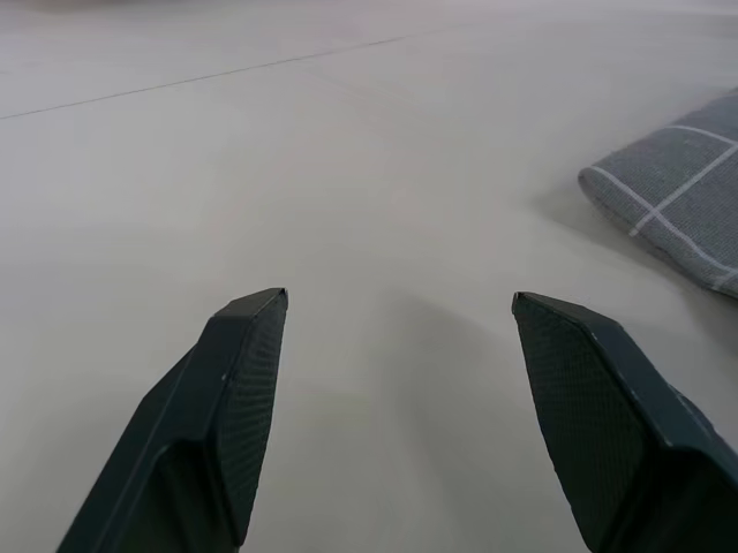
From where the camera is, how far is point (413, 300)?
131 mm

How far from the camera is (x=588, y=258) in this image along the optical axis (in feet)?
0.513

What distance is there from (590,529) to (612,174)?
0.136 meters

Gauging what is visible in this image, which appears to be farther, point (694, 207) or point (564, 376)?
point (694, 207)

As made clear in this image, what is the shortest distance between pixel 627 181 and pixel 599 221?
1.7cm

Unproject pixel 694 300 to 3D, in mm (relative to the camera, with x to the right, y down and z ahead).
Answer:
(105, 7, 145)

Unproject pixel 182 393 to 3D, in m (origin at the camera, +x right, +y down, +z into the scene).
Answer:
(-0.025, 0.016, 0.061)

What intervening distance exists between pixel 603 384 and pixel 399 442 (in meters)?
0.048

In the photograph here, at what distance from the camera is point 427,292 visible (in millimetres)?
135

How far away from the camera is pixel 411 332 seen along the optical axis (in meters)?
0.122

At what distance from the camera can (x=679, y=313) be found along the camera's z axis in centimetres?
14.1

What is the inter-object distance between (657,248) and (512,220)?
0.050 meters

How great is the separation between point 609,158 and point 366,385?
13.2cm

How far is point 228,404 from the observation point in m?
0.062

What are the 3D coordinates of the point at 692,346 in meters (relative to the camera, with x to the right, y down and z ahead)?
(0.096, 0.020, 0.133)

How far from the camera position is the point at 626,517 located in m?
0.061

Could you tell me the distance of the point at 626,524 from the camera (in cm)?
6.2

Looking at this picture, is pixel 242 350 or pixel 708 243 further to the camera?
pixel 708 243

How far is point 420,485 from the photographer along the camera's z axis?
0.092 m

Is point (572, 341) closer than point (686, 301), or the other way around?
point (572, 341)

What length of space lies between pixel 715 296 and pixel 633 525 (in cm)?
11.7
